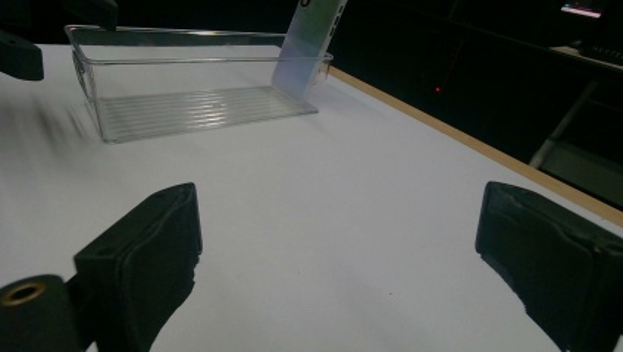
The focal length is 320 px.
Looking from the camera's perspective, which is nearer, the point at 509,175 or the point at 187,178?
the point at 187,178

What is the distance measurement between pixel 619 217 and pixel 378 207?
329 mm

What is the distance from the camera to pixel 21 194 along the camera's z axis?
0.214m

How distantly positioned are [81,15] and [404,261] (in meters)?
0.312

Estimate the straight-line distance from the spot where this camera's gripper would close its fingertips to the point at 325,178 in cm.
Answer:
18.8

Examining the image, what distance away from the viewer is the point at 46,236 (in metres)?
0.191

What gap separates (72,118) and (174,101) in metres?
0.099

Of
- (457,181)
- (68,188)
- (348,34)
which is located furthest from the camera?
(348,34)

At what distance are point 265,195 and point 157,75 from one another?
16.8cm

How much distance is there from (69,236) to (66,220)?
0.051 feet

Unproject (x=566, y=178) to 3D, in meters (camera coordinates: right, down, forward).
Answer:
(1.170, 0.012, 1.450)

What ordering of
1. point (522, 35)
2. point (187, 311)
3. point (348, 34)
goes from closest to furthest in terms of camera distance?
point (187, 311) → point (522, 35) → point (348, 34)

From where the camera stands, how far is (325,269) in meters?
0.213

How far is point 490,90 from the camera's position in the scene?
64.30 inches

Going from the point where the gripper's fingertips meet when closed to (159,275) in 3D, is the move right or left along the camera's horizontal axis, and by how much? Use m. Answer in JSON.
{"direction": "left", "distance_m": 0.041}

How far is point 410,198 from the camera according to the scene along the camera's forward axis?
301mm

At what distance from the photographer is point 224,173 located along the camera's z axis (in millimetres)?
275

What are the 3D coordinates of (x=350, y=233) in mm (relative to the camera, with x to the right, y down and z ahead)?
(30, 45, 245)

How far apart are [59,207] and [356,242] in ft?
0.673

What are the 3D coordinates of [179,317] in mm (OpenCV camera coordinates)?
(-69, 75, 167)

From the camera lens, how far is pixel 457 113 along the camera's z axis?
182.7 cm

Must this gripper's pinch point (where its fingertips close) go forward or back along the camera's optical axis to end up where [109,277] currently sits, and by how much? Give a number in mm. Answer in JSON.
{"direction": "back", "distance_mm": 57}

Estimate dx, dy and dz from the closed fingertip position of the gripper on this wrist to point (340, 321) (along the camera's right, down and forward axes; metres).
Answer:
(0.008, 0.078, 0.071)

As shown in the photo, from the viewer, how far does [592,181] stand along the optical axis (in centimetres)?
138.1

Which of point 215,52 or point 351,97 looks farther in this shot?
point 351,97

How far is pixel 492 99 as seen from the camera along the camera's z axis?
162.8 centimetres

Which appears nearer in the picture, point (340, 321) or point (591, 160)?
point (340, 321)
